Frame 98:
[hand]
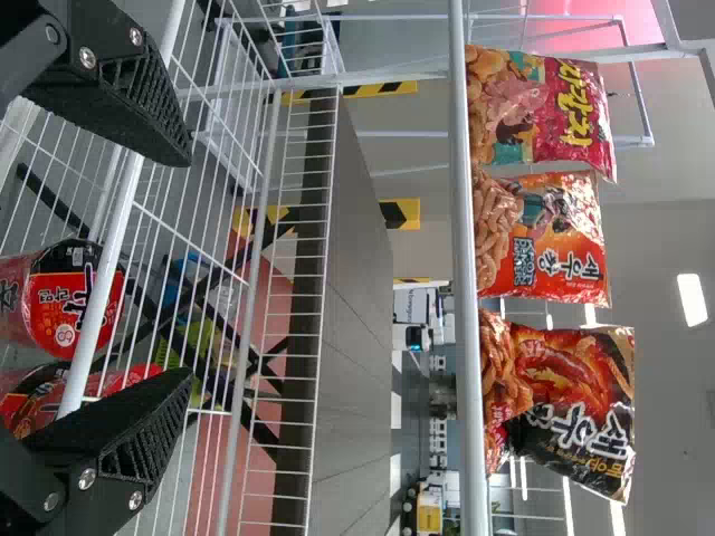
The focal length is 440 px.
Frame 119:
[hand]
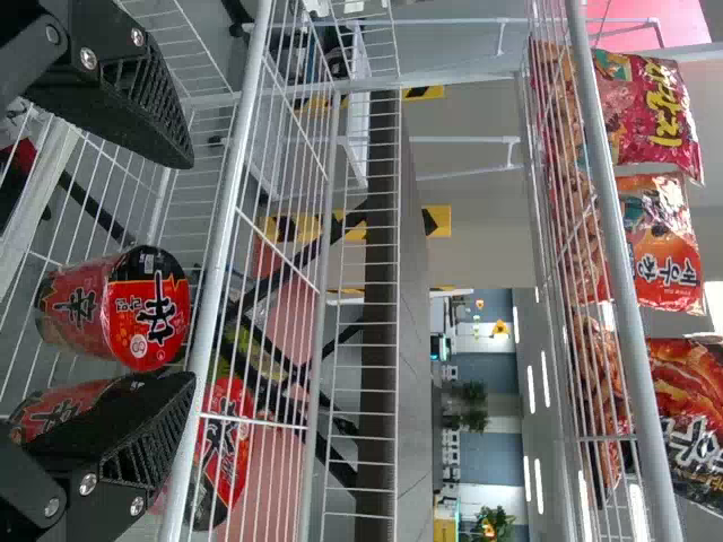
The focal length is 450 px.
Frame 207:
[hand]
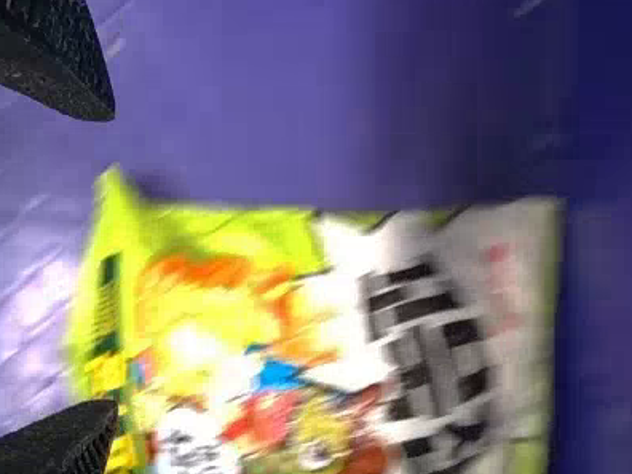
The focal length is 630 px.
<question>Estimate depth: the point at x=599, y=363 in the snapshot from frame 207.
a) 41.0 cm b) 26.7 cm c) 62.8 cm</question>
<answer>b)</answer>
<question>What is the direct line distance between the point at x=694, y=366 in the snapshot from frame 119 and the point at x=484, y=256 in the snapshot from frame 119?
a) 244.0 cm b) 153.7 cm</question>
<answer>b)</answer>
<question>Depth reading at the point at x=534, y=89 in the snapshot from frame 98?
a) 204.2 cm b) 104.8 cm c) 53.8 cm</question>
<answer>c)</answer>
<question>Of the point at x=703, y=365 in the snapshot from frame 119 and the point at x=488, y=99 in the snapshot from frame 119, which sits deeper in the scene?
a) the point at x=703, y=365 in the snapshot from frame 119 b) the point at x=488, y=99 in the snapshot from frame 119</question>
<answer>b)</answer>
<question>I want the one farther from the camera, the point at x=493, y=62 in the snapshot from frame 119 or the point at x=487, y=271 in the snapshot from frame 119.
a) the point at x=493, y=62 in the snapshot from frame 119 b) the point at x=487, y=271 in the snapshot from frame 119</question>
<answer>b)</answer>
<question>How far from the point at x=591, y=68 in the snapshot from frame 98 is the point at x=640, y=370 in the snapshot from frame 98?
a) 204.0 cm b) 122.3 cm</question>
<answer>a)</answer>
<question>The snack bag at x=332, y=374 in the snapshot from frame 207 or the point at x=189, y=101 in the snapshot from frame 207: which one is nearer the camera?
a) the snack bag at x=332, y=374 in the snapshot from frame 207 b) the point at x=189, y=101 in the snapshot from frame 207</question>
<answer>a)</answer>
